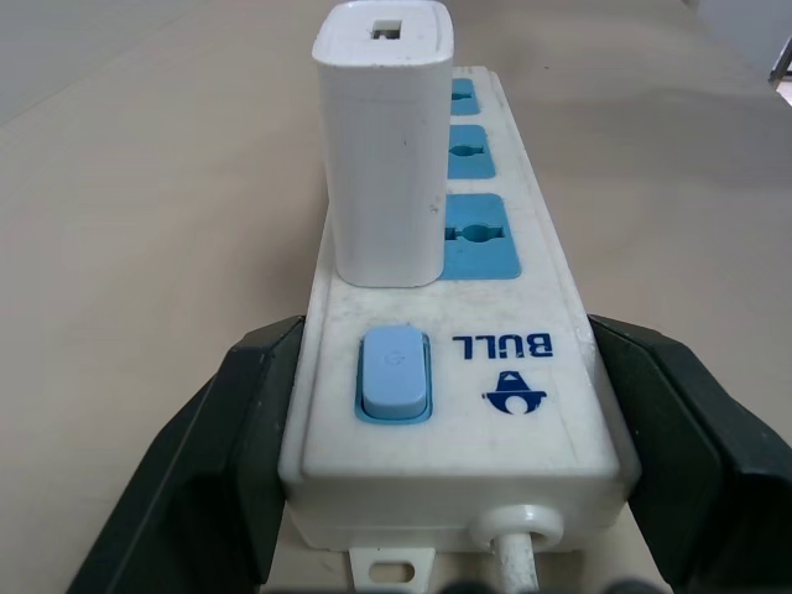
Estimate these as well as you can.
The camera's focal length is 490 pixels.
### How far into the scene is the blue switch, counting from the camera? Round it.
approx. 0.08 m

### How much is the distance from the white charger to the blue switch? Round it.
approx. 0.04 m

